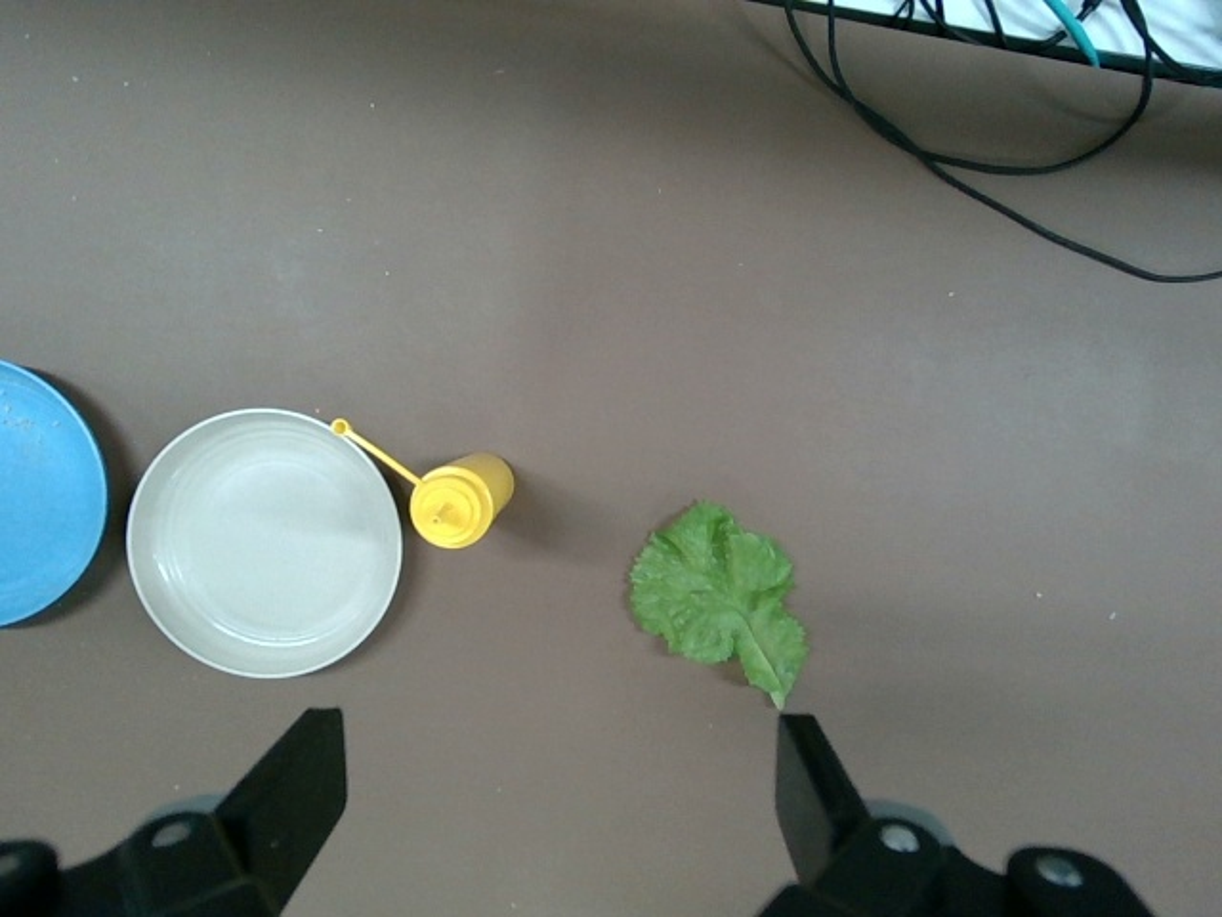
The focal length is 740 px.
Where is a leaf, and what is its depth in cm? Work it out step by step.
Location: (711, 581)
Edges: (643, 550), (806, 637)
Size in the image = √((806 − 643)² + (637 − 550)²) = 185 px
Real size ≈ 14.5 cm
Distance from the camera = focal length × real size / size in the image = 740 × 14.5 / 185 = 58.0 cm
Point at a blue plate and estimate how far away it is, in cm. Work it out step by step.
Location: (52, 472)
Edges: (53, 388), (53, 602)
Size in the image = 602 − 388 = 214 px
Real size ≈ 15.7 cm
Distance from the camera = focal length × real size / size in the image = 740 × 15.7 / 214 = 54.3 cm
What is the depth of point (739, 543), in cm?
56.3
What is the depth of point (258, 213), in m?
0.546
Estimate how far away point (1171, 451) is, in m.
0.585
